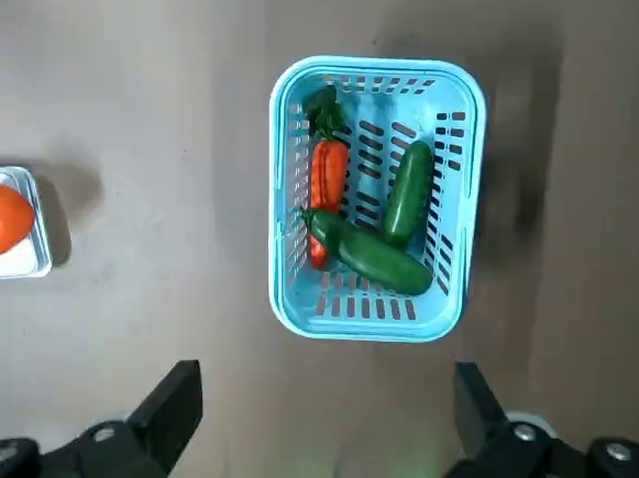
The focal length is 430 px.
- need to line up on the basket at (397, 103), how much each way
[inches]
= right 2.5, up 5.9
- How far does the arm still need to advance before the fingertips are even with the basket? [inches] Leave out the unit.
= 15.7
